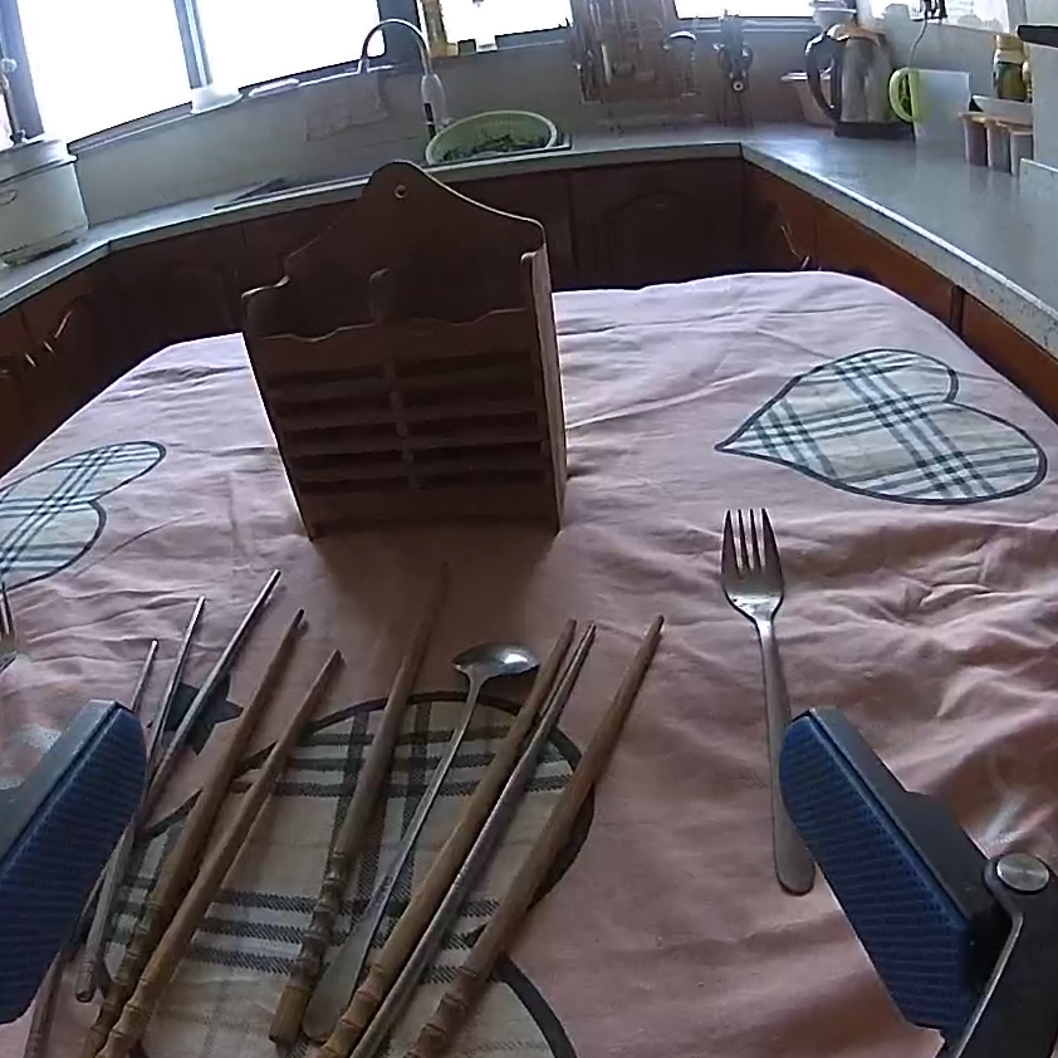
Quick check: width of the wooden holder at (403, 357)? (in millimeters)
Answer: 152 mm
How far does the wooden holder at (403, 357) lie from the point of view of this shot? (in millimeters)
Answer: 363 mm
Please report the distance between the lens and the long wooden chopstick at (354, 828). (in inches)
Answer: 9.6 in
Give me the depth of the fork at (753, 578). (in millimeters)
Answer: 324 mm
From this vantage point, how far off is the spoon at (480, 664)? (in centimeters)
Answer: 30.5 cm
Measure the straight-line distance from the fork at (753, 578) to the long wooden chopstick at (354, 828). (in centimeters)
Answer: 19.9 cm
